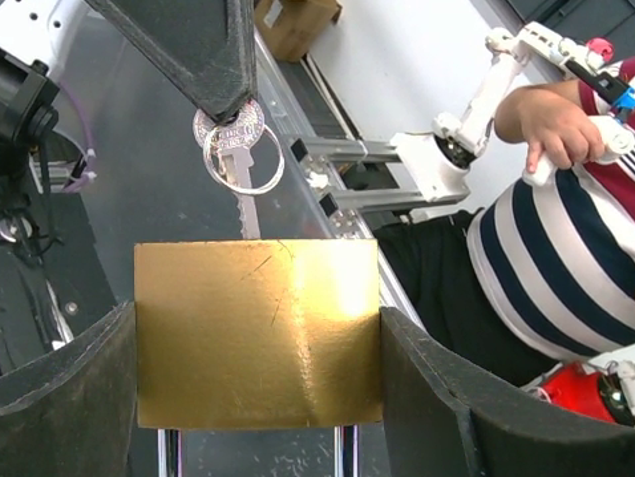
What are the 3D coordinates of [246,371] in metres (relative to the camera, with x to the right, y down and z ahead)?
(-0.018, 0.034, 0.132)

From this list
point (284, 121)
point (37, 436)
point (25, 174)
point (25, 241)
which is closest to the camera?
point (37, 436)

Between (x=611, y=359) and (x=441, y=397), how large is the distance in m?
1.078

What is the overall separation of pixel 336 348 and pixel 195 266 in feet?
0.139

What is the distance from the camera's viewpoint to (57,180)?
0.560m

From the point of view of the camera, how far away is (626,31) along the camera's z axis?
1.906m

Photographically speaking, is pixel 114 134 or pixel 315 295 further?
pixel 114 134

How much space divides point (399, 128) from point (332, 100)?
0.452 meters

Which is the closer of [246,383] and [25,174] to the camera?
[246,383]

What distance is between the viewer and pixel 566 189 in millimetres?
857

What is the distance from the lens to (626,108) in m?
0.750

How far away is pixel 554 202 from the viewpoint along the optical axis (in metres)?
0.867

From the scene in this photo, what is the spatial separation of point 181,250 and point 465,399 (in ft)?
0.268

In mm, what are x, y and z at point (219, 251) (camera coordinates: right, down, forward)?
(-25, 3, 134)

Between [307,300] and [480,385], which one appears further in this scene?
[307,300]

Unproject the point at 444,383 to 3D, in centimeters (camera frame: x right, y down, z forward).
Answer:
(2.2, 2.5, 9.0)

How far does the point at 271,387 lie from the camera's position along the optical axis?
13.2cm

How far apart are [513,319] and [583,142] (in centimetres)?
35.1

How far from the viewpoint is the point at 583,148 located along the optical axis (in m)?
0.725

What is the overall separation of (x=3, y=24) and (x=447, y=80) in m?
2.263

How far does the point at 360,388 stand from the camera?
13.6cm

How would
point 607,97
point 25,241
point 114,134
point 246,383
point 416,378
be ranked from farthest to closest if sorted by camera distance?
1. point 607,97
2. point 114,134
3. point 25,241
4. point 246,383
5. point 416,378

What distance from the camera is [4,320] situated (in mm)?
450
